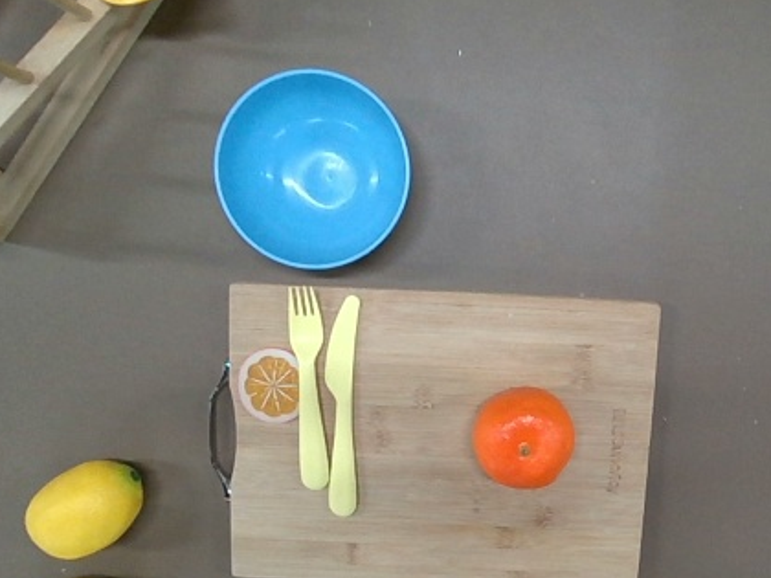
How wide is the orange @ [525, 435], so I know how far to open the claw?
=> 7.3 cm.
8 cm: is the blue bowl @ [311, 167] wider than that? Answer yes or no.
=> Yes.
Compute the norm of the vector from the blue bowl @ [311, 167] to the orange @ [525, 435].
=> 25.1 cm.
